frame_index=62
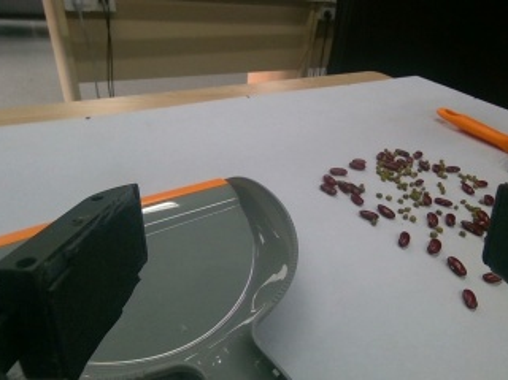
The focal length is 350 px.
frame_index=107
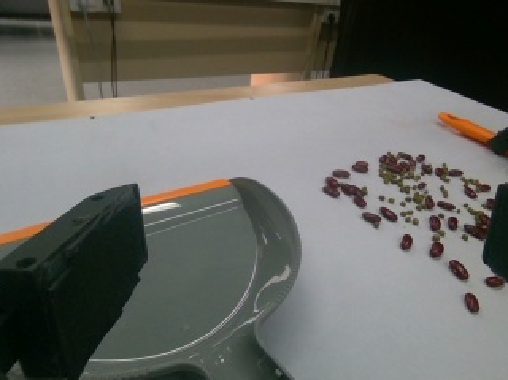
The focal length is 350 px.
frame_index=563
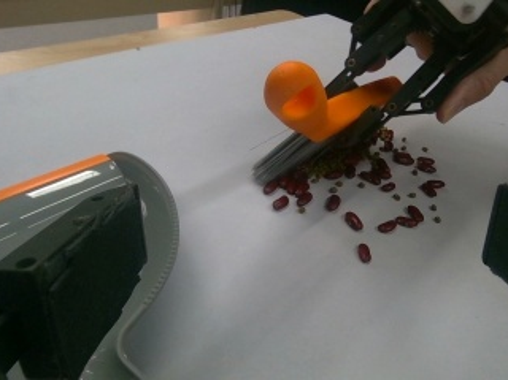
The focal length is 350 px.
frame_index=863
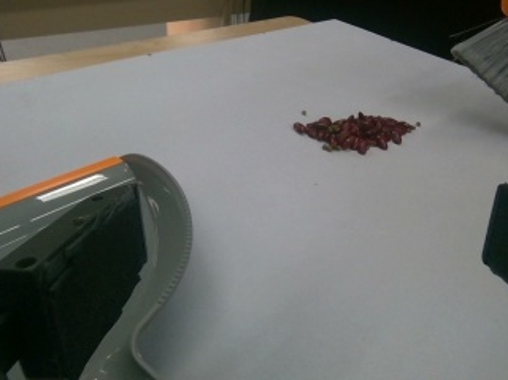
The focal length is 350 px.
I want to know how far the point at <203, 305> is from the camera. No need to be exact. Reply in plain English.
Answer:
Its depth is about 0.18 m.
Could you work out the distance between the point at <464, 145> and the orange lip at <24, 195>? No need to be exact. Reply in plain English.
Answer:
0.37 m or so.
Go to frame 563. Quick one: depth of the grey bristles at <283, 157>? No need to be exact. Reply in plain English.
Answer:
It's 0.25 m away.
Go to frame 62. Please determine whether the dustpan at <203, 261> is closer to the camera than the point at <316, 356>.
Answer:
no
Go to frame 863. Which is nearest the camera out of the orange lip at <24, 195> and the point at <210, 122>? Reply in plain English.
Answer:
The orange lip at <24, 195> sits closer.
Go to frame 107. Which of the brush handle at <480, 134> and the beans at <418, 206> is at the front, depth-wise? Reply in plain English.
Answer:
The beans, by the look of it.
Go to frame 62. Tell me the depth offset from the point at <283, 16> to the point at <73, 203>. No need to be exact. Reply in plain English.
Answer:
I'd say -1.41 m.
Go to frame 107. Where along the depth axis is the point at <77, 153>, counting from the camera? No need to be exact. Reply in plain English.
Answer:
0.31 m.
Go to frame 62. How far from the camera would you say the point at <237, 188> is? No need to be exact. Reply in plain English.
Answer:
The depth is 0.27 m.
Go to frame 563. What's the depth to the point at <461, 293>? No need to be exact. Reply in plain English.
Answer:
It's about 0.20 m away.
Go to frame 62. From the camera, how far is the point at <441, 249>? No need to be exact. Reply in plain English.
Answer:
The depth is 0.24 m.
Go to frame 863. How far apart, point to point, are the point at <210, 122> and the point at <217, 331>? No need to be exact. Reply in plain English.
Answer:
About 0.20 m.
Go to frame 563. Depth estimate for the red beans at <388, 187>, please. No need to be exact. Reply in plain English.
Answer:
I'd estimate 0.27 m.
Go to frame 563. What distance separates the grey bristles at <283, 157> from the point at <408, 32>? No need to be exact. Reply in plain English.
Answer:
Around 0.12 m, point to point.
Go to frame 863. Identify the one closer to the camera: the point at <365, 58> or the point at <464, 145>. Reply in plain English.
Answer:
It looks like the point at <464, 145> is nearer.
